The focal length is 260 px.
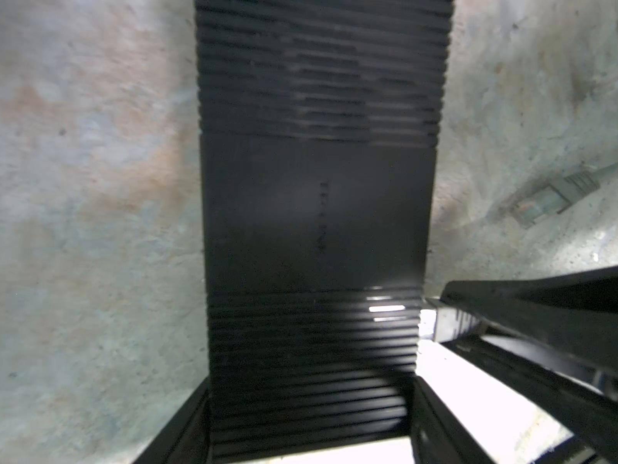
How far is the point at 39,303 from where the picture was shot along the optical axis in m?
0.080

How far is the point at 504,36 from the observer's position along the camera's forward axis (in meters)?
0.116

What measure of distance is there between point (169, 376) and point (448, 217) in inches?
5.17

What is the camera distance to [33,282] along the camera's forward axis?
0.079 m

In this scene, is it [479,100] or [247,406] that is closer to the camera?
[247,406]

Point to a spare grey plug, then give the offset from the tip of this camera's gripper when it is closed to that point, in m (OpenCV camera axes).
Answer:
[549,196], offset (0.114, -0.069, 0.030)

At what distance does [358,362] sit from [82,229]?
0.308 feet

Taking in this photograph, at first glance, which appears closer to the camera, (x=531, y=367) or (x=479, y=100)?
(x=531, y=367)

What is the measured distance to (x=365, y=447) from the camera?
0.126 meters

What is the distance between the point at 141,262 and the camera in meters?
0.087

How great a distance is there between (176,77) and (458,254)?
0.439 ft

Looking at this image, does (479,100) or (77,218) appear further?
(479,100)

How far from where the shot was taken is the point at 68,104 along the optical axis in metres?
0.076

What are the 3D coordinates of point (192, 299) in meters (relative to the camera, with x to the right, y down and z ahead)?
(-0.042, 0.023, 0.093)

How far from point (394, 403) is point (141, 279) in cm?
9.2

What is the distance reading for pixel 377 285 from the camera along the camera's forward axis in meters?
0.077

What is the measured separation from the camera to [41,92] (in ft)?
0.242

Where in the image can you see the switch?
[316,241]

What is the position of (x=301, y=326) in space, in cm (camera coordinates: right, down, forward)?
(-0.2, 2.5, 7.4)
